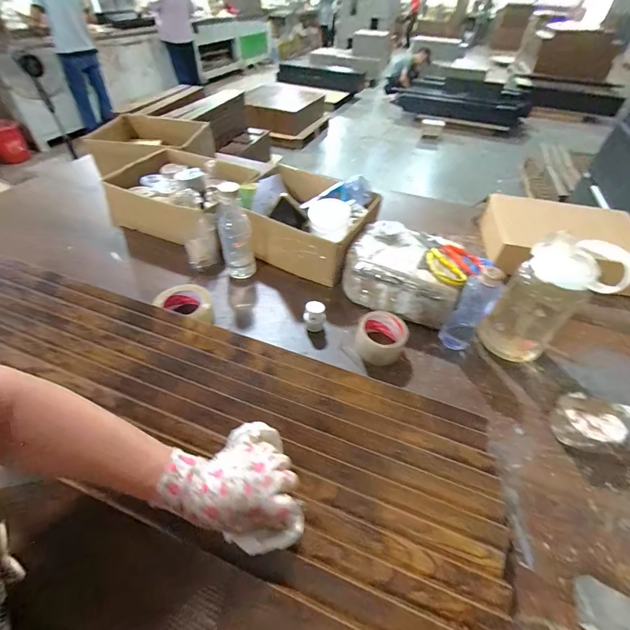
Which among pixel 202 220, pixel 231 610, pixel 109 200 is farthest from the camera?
pixel 109 200

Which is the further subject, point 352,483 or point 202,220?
point 202,220

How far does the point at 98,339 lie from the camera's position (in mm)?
522

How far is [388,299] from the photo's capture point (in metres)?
0.641

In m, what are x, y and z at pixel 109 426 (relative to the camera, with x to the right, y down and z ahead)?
(-0.219, 0.119, 0.334)

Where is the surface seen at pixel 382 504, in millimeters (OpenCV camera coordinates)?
(83, 233, 384)

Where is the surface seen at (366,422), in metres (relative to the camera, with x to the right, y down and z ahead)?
(0.075, 0.155, 0.452)

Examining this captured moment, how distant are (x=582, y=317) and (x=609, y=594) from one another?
1.671 ft

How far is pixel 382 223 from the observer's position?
2.250 ft

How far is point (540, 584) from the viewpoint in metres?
0.381

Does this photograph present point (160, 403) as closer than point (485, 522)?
No

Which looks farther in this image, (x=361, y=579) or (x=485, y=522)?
(x=485, y=522)

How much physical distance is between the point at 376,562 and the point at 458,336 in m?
0.423

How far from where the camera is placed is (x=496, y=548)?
35.7 cm

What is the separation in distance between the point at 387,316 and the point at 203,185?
0.572m

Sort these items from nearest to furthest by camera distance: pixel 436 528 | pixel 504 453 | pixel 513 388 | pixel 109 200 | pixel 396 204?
pixel 436 528, pixel 504 453, pixel 513 388, pixel 109 200, pixel 396 204

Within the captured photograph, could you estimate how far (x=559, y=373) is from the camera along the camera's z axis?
59.3 centimetres

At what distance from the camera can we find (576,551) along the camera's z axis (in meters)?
0.406

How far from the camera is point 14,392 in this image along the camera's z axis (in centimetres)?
30.0

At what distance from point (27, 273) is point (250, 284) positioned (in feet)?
1.440

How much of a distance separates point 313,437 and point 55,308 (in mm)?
519

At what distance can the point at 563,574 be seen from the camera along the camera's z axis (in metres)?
0.388

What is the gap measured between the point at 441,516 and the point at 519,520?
142mm
